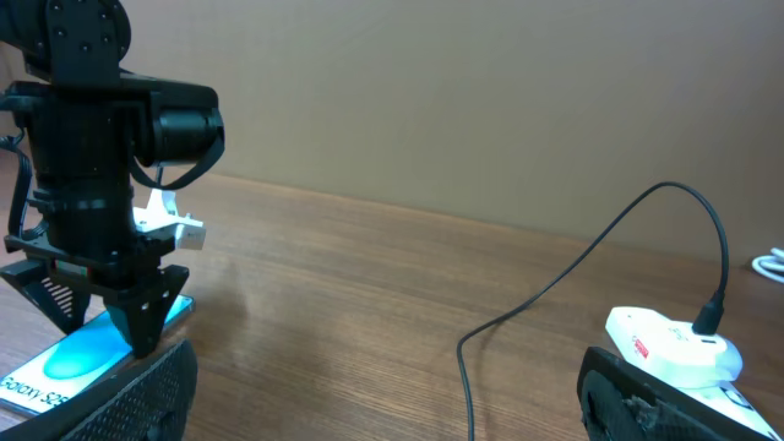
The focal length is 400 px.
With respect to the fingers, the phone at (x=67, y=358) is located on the left.
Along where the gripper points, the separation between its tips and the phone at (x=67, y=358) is 0.164 m.
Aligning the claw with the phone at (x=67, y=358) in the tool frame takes 0.255 m left and 0.159 m down.
